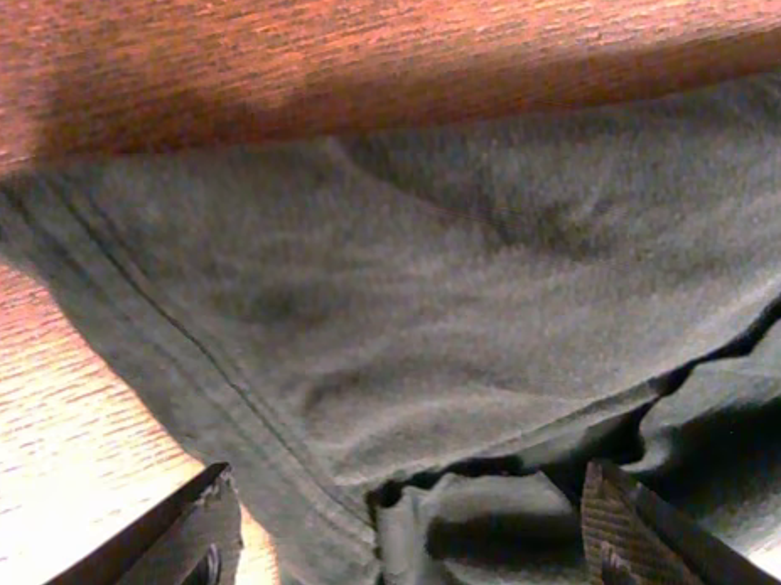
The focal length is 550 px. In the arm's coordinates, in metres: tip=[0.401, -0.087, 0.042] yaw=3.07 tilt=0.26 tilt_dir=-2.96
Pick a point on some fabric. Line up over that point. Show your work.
Fabric: at (410, 314)
Spot straight below the gripper: (365, 358)
Offset right in the image: about 0.011 m
Offset up in the image: about 0.011 m
Image right, in the arm's axes = (cos(yaw), sin(yaw)) = (cos(3.07), sin(3.07)) = (-0.997, 0.072)
Image up, in the arm's axes = (-sin(yaw), cos(yaw)) = (-0.072, -0.997)
Move = offset right * image right + offset up * image up = 0.011 * (-0.997, 0.072) + 0.011 * (-0.072, -0.997) = (-0.012, -0.010) m
Goal = tip + move = (0.401, -0.087) + (-0.012, -0.010) = (0.389, -0.097) m
Length of the move = sqrt((-0.012)^2 + (-0.010)^2) = 0.016 m
Already lined up (within 0.02 m)? 0.016 < 0.02, so yes
